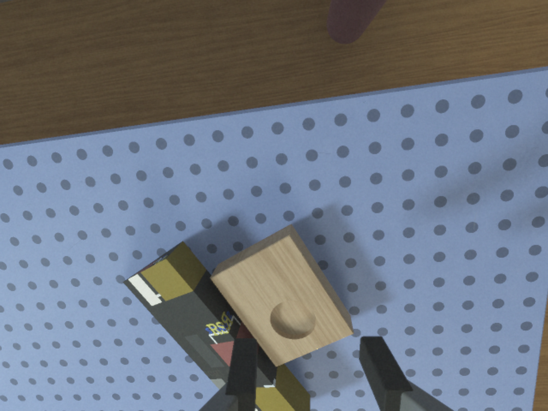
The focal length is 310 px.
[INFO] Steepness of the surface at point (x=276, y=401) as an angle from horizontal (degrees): 24
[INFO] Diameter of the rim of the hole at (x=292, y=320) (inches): 1.2
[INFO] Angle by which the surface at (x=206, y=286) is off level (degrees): 90
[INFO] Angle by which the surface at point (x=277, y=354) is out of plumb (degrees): 90
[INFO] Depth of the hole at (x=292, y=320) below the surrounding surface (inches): 0.2
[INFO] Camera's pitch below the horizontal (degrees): 72
